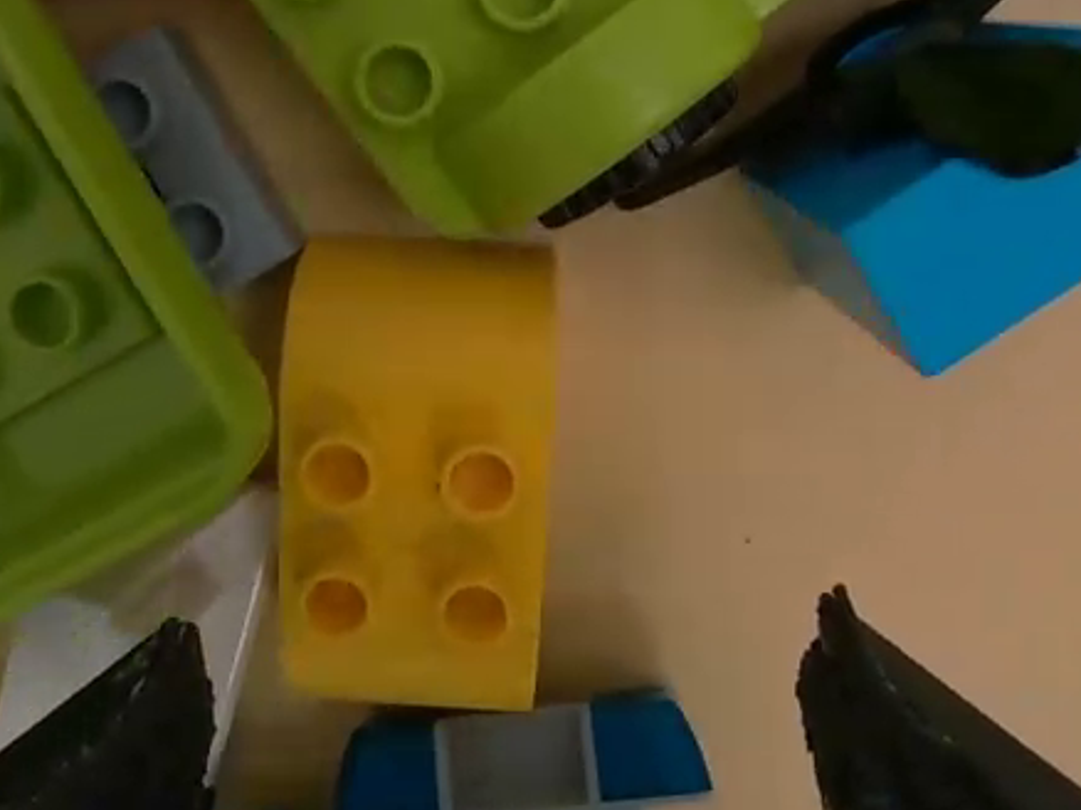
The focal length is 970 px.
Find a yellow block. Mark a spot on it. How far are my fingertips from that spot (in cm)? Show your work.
Where the fingertips would meet: at (492, 675), depth ≈ 9.5 cm
Yellow block: at (420, 342), depth ≈ 11.2 cm
Forward = object depth - fingertip depth = 11.2 - 9.5 = 1.7 cm
Right of the fingertips ≈ -0.8 cm
Down from the fingertips ≈ -3.3 cm
Distance = sqrt(forward^2 + right^2 + down^2) = sqrt(1.7^2 + (-0.8)^2 + (-3.3)^2) = 3.8 cm
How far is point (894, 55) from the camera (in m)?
0.098
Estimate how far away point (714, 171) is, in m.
0.114
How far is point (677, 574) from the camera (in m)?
0.135
